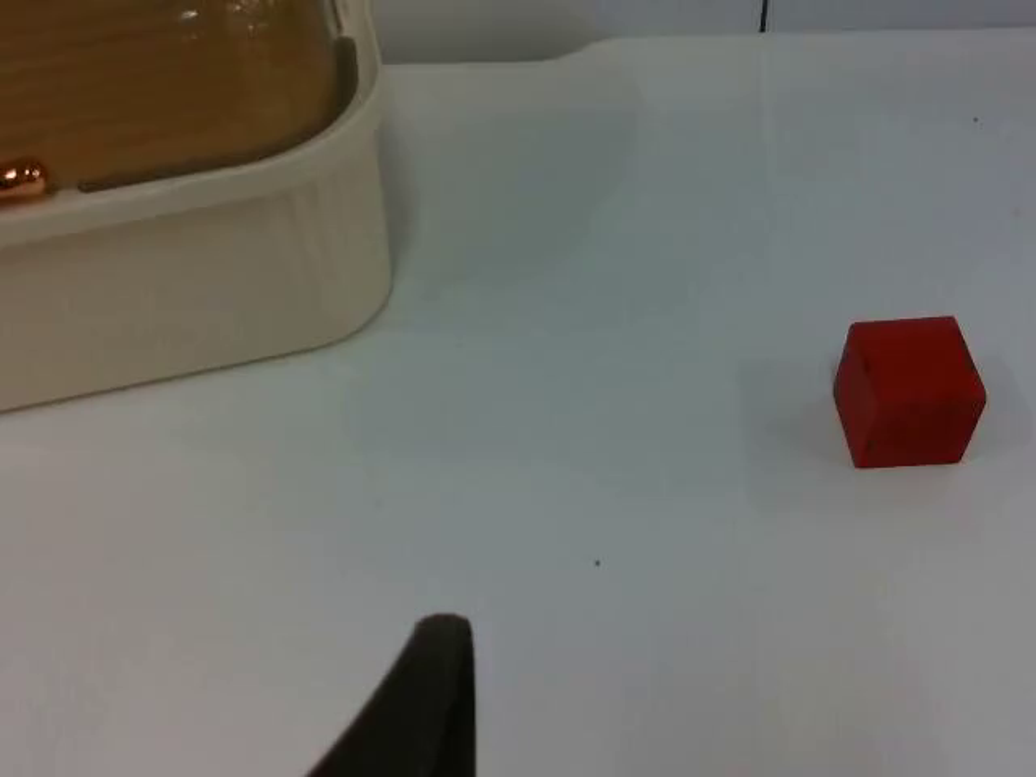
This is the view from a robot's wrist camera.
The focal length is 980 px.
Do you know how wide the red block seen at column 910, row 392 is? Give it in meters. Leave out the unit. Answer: 0.072
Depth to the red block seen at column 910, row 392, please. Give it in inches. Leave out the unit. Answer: 17.6
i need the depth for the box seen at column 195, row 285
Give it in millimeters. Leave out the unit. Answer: 495
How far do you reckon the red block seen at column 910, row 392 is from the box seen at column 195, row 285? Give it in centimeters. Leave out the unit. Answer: 34.6
